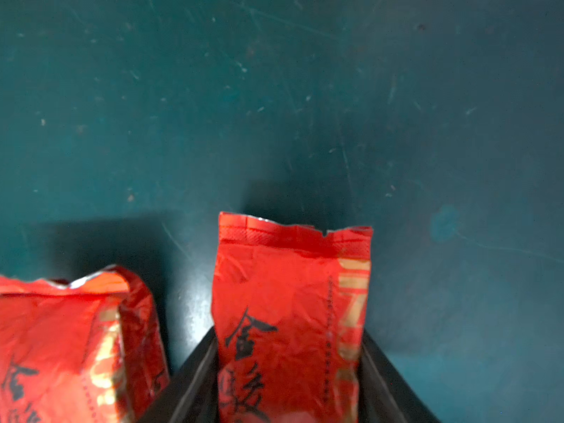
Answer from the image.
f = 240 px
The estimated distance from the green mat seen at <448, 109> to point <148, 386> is 16 cm.
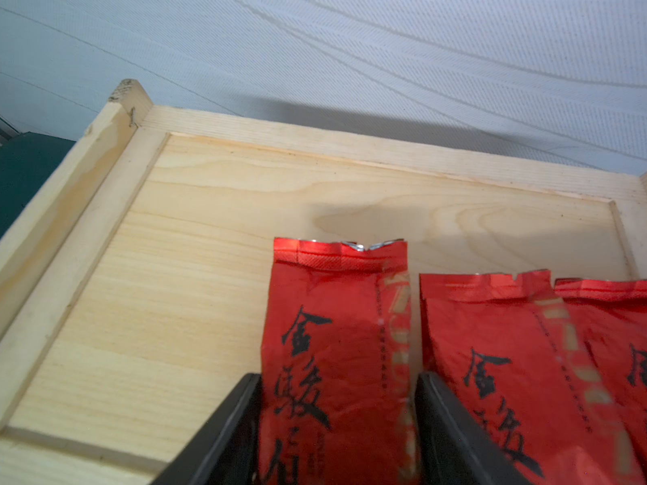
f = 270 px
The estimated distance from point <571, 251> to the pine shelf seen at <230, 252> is 17 cm.
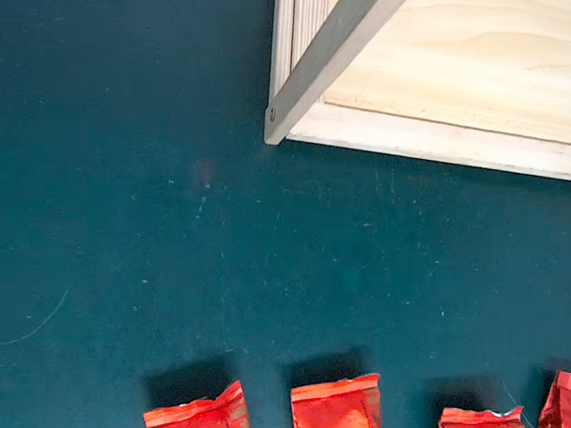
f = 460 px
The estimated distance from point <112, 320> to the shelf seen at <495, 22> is 29 cm.
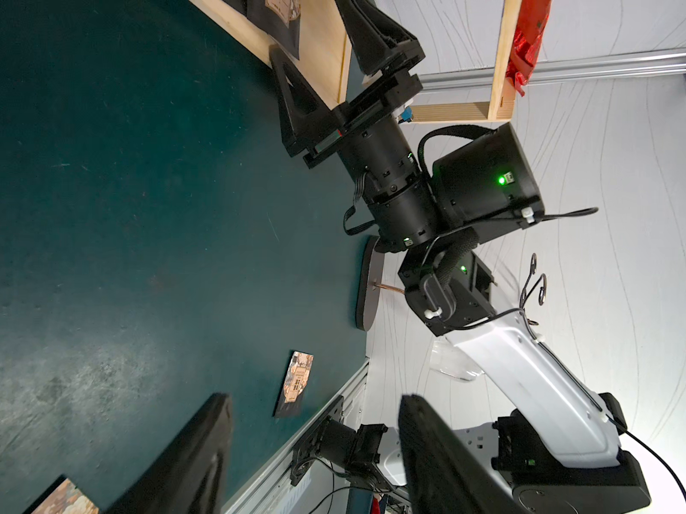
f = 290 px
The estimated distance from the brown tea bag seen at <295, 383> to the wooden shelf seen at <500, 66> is 44 cm.
